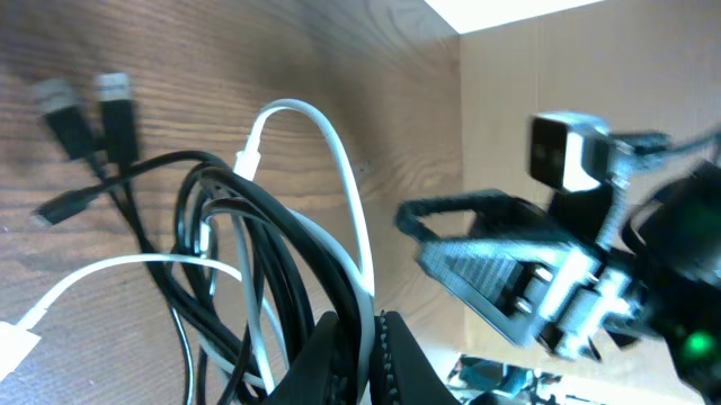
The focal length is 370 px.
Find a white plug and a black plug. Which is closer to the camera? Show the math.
White plug: at (18, 341), depth ≈ 19.3 cm
Black plug: at (114, 82), depth ≈ 23.0 cm
Compare the depths: 19.3 < 23.0
Closer: white plug
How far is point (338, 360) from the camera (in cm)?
7.6
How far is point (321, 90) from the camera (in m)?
0.417
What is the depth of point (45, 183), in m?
0.201
